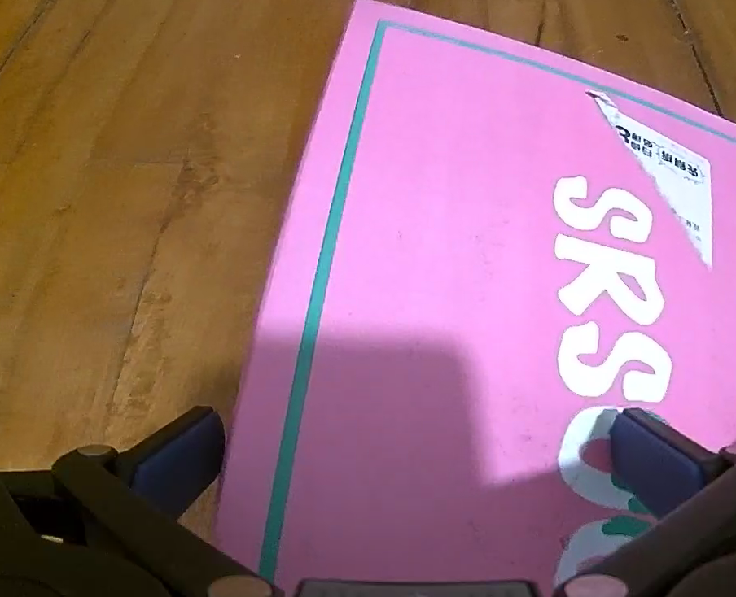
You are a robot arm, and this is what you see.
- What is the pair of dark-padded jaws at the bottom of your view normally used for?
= Gripping and holding objects
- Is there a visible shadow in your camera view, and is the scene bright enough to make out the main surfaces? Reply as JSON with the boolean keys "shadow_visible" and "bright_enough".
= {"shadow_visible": true, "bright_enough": true}
- How far away from the viewer does the point at 407,32 sit in metres?
= 0.205
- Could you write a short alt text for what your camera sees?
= A robot gripper reaches over a pink item with a green border line and white lettering on a wooden surface.
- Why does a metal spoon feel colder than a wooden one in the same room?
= Metal conducts heat away from your hand faster than wood does, so it feels colder even at the same temperature.
- Relative to the camera, is the point at 124,101 farther off than the point at 255,280?
= Yes.
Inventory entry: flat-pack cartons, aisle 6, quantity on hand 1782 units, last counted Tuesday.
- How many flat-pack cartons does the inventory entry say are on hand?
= The entry lists 1782 units on hand.
- Find the depth of the wooden floor at 99,161. Give it in metres.
= 0.363
